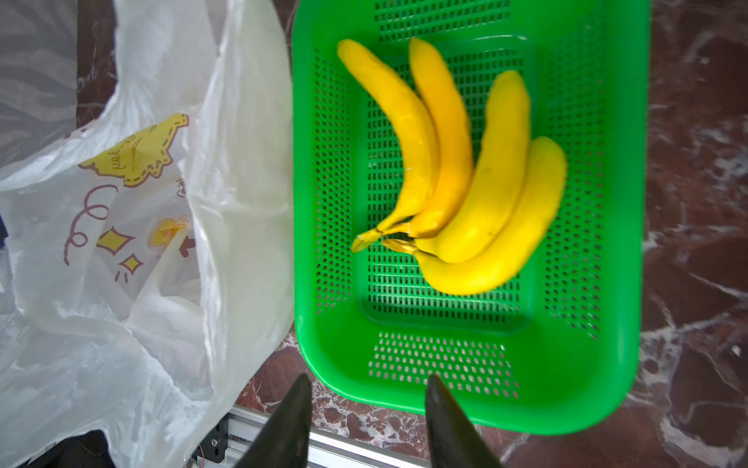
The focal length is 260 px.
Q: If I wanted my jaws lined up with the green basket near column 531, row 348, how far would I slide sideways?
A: right: 159 mm
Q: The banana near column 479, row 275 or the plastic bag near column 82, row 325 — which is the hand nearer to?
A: the banana
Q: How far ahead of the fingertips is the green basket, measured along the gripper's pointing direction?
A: 120 mm
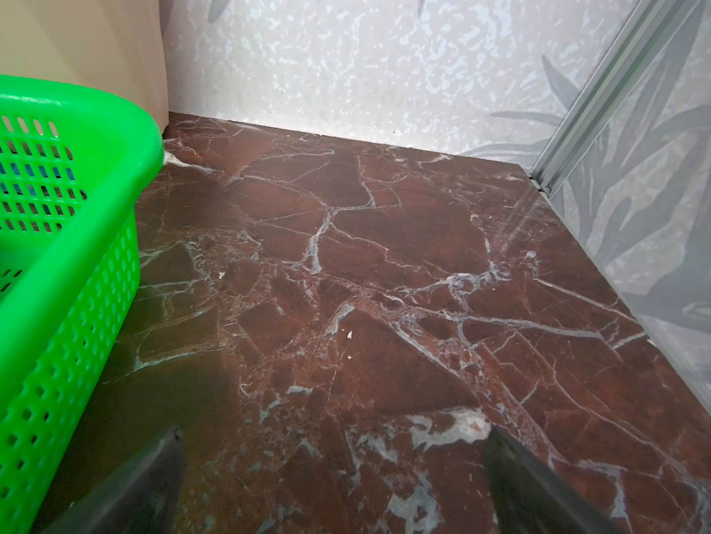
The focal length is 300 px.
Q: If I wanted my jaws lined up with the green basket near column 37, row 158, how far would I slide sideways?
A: left: 176 mm
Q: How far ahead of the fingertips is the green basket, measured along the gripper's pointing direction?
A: 122 mm
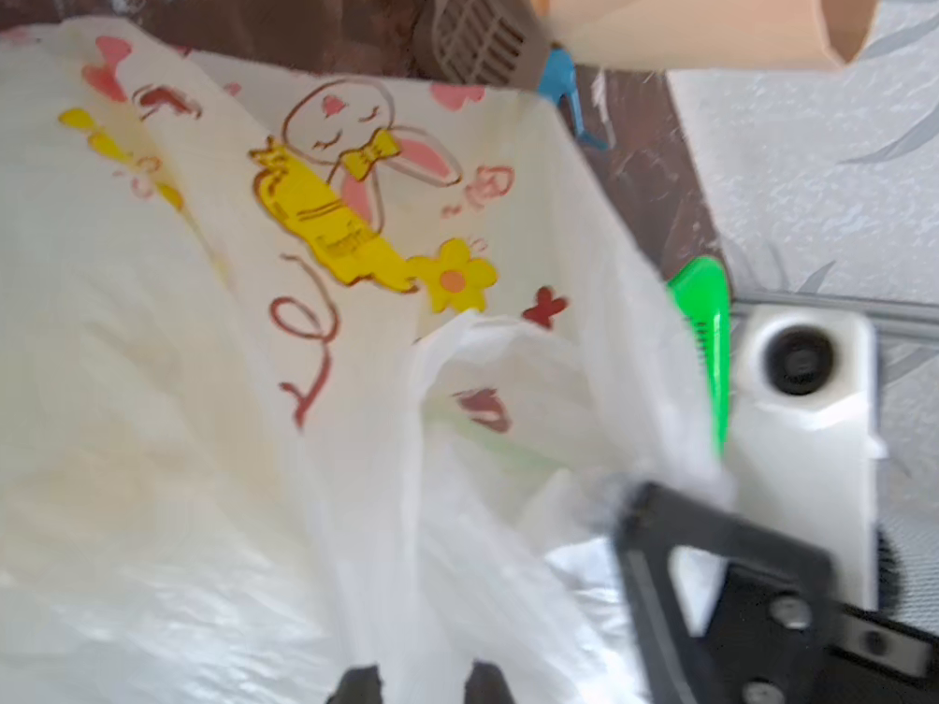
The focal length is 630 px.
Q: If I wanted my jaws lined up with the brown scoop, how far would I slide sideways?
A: right: 37 mm
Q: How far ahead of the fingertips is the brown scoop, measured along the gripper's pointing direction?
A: 391 mm
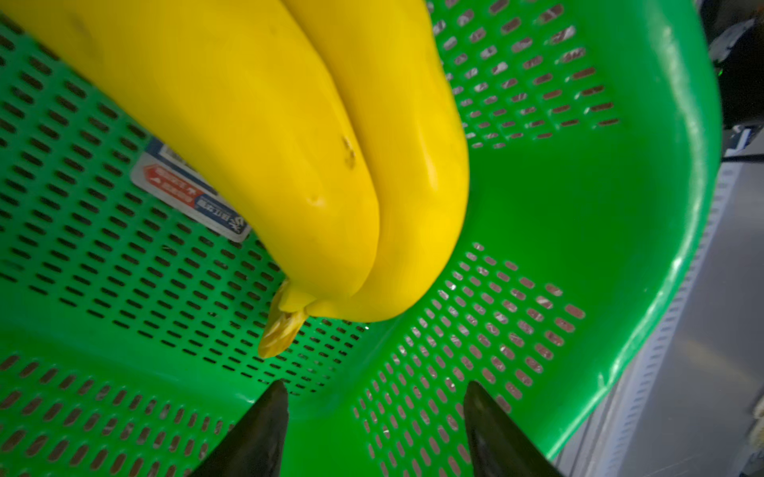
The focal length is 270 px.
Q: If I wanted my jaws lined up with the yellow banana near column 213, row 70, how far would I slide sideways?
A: left: 31 mm
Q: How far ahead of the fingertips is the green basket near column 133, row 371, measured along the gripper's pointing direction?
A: 36 mm
